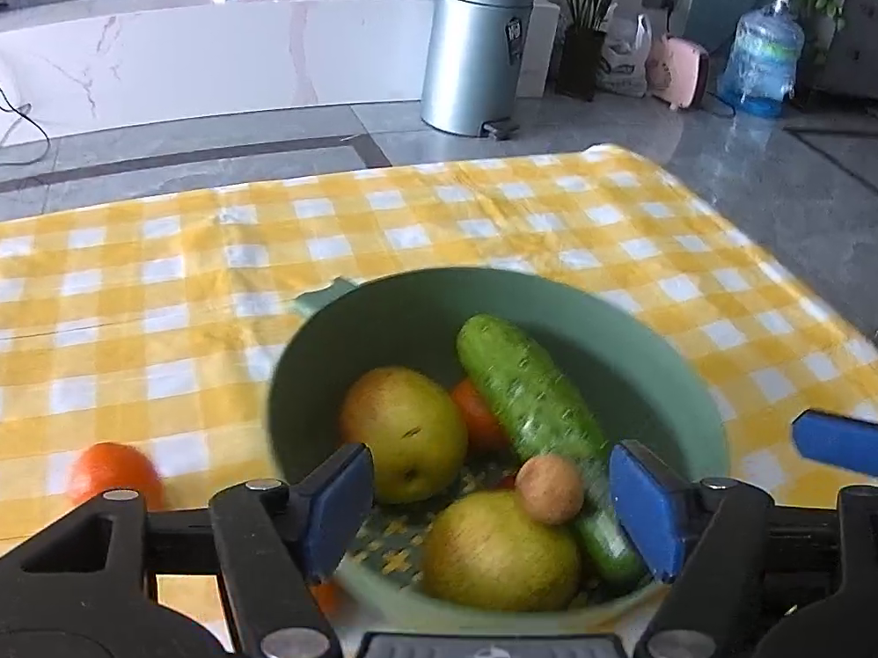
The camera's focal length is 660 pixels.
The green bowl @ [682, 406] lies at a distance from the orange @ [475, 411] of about 10.2 centimetres.
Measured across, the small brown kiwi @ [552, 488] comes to 2.5 centimetres.
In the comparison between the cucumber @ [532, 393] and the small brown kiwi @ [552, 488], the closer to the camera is the small brown kiwi.
